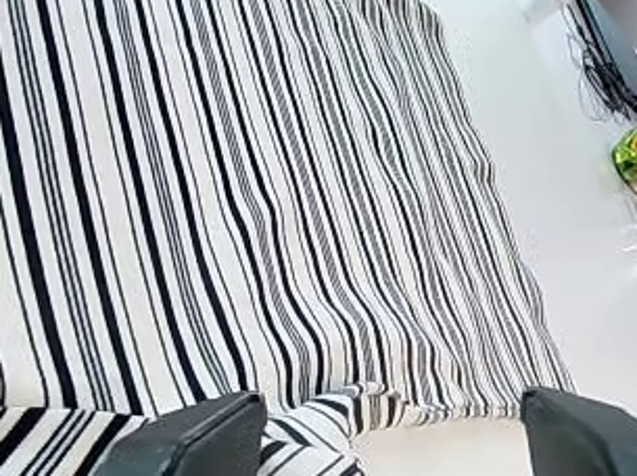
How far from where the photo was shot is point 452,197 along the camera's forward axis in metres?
0.377

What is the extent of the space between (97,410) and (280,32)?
22.1 centimetres

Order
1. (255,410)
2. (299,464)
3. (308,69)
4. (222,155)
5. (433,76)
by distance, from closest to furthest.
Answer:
(255,410) → (299,464) → (222,155) → (308,69) → (433,76)

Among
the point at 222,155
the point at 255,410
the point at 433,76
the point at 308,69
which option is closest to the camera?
the point at 255,410

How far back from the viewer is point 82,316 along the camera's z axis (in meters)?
0.173

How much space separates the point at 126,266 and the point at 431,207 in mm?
200

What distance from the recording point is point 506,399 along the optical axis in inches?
12.06

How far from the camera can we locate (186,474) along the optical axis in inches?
2.79

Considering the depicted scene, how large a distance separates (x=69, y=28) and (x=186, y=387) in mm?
123

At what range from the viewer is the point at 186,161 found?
234 millimetres

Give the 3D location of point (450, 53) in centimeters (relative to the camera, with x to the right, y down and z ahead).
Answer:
(10.1, -13.6, 50.6)

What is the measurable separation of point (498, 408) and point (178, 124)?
188 millimetres

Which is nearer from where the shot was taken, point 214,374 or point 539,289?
point 214,374

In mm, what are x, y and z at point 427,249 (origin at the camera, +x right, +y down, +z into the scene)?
(55, 6, 322)

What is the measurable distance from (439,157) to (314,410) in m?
0.235

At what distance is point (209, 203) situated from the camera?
0.758 ft

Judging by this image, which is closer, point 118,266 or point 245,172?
point 118,266

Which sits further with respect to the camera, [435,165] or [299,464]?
[435,165]

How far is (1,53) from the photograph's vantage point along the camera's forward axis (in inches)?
8.09

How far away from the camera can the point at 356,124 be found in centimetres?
33.9

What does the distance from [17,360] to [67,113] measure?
0.084 m

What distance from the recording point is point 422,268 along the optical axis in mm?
312

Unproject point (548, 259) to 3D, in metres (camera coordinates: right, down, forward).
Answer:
(0.169, 0.014, 0.456)
